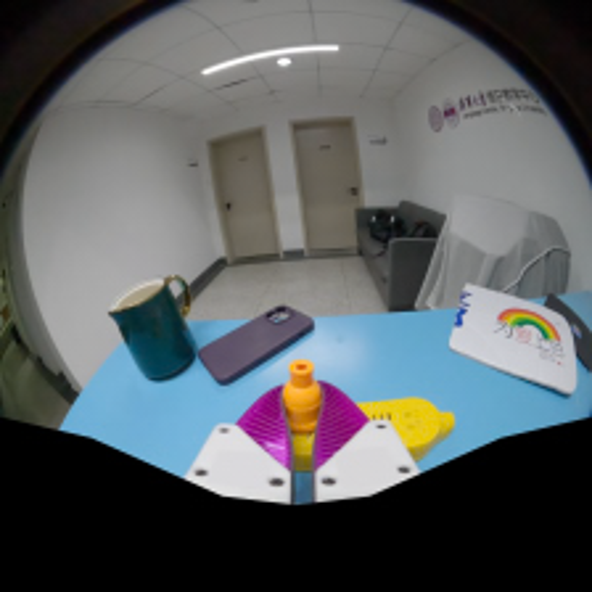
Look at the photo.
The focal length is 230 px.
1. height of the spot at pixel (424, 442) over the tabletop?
It's 3.4 cm up.
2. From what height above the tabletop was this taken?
It's 20.4 cm up.
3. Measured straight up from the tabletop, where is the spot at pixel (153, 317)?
It's 8.9 cm up.
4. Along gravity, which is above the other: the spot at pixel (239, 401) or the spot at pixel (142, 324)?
It's the spot at pixel (142, 324).
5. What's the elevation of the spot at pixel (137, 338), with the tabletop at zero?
It's 7.2 cm up.
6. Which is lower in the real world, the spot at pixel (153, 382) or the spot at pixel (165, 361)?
The spot at pixel (153, 382) is lower.
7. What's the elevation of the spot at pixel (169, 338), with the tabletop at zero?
It's 5.4 cm up.
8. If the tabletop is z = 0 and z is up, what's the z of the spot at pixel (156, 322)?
Its height is 8.2 cm.
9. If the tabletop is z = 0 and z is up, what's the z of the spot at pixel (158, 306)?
It's 9.8 cm up.
